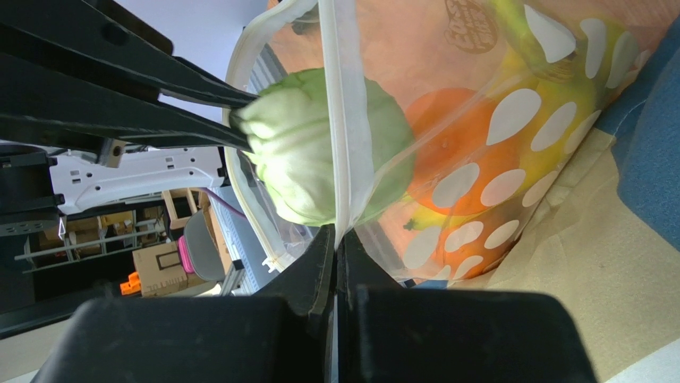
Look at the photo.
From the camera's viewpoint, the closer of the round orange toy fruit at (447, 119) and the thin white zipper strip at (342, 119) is the thin white zipper strip.
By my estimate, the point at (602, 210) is 16.4 cm from the camera.
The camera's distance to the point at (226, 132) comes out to 16.0 cm.
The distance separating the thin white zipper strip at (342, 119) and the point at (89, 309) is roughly 9.5 cm.
